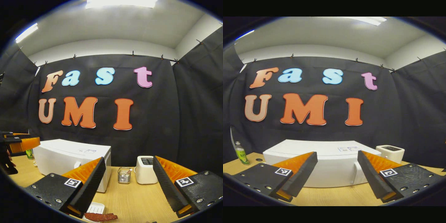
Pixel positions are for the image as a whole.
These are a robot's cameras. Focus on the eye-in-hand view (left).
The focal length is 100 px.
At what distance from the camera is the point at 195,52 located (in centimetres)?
53.0

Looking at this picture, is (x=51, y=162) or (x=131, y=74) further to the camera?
(x=131, y=74)

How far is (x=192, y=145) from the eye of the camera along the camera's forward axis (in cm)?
50.7

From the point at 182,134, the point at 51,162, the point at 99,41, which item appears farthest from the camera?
the point at 99,41

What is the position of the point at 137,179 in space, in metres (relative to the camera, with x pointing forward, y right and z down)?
(0.400, 0.119, 0.418)

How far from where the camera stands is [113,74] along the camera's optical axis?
884 millimetres

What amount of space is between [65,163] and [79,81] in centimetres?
83.1

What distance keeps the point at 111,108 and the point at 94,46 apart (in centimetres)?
208.6

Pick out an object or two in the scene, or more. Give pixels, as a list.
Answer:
- small white tray (95,208)

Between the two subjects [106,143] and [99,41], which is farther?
[99,41]

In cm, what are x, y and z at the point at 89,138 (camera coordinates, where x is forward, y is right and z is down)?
(78.3, -18.8, 25.3)

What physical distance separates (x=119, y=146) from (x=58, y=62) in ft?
4.503

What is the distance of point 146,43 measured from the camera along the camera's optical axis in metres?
1.752

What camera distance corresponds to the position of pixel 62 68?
0.993 meters

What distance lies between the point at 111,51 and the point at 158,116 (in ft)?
6.221

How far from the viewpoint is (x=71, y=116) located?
2.736 ft

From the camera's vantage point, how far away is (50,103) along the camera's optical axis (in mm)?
901

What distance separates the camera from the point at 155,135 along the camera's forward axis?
0.721 metres
